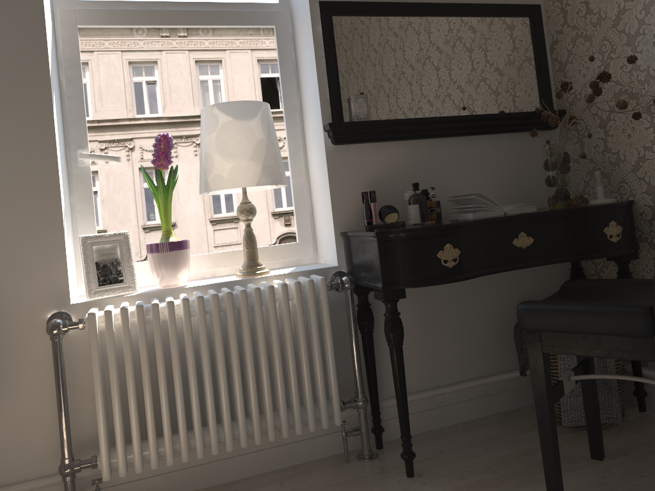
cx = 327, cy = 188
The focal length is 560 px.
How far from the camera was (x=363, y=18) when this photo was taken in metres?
2.29

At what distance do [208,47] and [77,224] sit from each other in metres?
0.88

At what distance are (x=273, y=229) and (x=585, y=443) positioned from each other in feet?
4.59

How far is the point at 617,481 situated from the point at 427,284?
808 millimetres

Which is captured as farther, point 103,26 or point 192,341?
point 103,26

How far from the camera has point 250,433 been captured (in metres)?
1.91

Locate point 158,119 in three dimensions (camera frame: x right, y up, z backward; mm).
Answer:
(-675, 278, -2260)

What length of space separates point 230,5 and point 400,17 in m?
0.72

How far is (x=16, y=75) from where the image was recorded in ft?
6.18

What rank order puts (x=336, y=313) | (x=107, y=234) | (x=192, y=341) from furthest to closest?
(x=336, y=313), (x=107, y=234), (x=192, y=341)

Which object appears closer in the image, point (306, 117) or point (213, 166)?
point (213, 166)

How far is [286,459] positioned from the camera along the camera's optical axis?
6.72 ft

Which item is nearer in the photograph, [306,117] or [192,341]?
[192,341]

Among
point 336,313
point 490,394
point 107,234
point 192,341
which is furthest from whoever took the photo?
point 490,394

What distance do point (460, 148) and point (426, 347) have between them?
0.84 m

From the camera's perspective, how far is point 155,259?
2.02 meters

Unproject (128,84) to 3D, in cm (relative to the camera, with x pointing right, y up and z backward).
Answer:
(-79, 41, -223)

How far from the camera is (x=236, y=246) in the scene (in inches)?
91.3

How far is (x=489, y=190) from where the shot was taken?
2417mm

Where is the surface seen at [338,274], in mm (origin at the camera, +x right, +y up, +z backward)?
(43, -331, -2174)

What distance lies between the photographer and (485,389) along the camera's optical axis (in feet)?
7.65

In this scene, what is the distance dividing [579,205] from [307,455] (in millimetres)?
1380

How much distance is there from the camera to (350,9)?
2266mm
